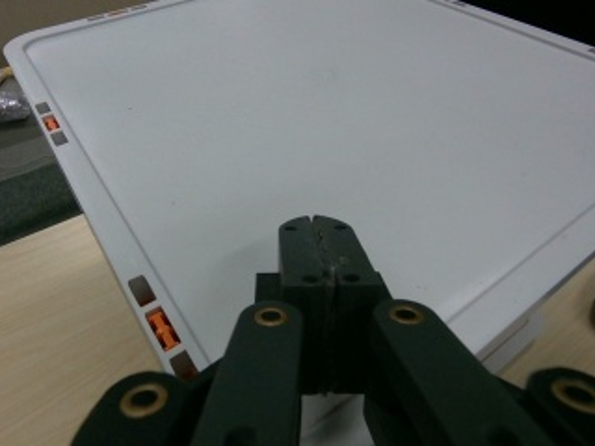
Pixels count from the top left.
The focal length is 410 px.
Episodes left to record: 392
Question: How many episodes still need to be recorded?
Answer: 392 episodes

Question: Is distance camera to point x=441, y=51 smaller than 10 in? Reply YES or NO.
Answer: YES

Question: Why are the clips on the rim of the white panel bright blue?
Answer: They're orange, not blue.

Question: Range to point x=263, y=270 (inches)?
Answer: 3.7

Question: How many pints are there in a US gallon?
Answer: 8 pints

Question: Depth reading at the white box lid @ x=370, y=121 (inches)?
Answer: 6.4

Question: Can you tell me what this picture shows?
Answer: A dark robot gripper with closed jaws is held over a large, empty white lid-like panel with orange pieces along its rim, above a light wood-look surface.

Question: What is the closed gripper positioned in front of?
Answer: The gripper is in front of the large white panel.

